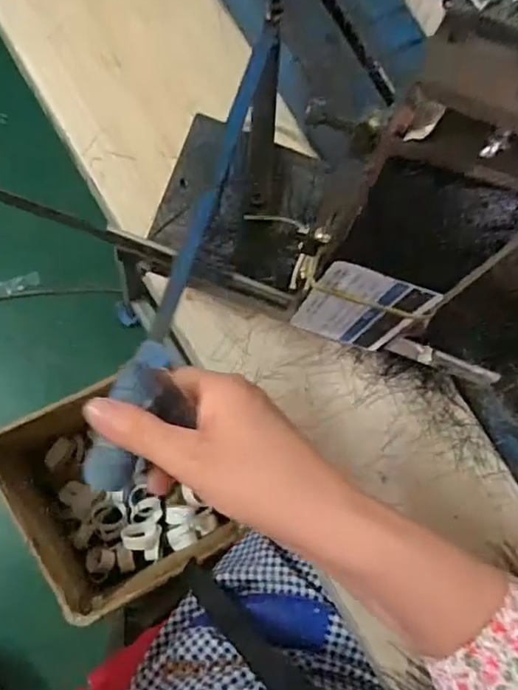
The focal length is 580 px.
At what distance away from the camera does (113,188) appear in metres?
0.435

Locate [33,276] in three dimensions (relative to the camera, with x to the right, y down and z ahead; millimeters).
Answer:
(-418, -122, 1067)

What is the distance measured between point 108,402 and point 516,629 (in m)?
0.205

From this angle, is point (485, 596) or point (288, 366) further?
point (288, 366)

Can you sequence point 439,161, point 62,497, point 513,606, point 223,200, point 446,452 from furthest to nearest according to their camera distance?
1. point 62,497
2. point 446,452
3. point 223,200
4. point 513,606
5. point 439,161

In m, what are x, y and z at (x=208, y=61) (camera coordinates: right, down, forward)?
(-0.041, -0.212, 0.473)

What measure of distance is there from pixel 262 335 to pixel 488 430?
0.182 m

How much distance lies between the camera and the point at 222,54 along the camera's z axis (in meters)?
0.475

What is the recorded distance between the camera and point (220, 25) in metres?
0.481

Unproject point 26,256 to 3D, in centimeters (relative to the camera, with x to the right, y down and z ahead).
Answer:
(-42.8, -15.7, 106.2)

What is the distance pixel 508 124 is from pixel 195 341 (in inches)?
10.55

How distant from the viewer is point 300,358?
0.434m

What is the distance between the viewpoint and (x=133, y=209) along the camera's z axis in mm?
429

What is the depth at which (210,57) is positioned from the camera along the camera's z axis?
474 mm

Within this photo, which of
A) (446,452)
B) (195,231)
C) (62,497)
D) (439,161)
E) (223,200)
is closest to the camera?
(439,161)

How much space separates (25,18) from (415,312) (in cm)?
37.5

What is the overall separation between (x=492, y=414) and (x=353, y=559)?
0.221 m

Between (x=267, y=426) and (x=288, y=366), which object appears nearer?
(x=267, y=426)

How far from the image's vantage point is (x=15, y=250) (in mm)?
1059

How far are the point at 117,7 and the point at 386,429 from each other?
15.08 inches

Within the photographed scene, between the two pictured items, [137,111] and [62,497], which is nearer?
[137,111]

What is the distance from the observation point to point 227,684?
412 mm

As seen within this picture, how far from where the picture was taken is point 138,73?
46.9cm
